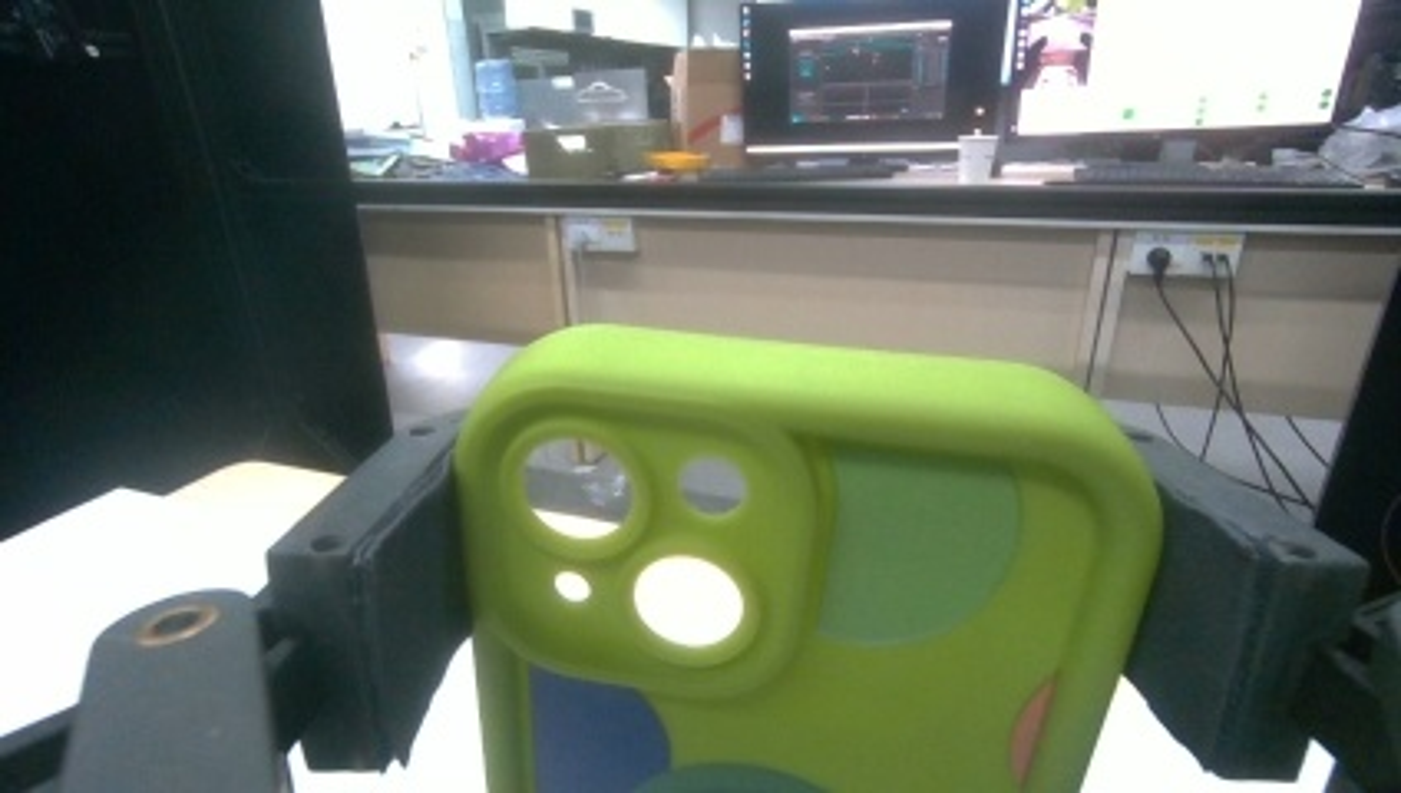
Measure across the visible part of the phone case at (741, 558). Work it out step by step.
True size: about 7.7 cm
Endpoints: (467, 558), (1154, 558)
Size in the image = 1154 - 467 = 687 px
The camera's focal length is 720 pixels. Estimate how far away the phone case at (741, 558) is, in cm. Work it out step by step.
Depth = focal length * true size / size in the image = 720 * 7.7 / 687 = 8.1 cm
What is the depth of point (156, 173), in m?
1.29
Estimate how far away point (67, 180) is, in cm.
117.2
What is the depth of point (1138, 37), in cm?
151.0
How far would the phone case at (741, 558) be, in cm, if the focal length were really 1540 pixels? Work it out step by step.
Depth = focal length * true size / size in the image = 1540 * 7.7 / 687 = 17.3 cm
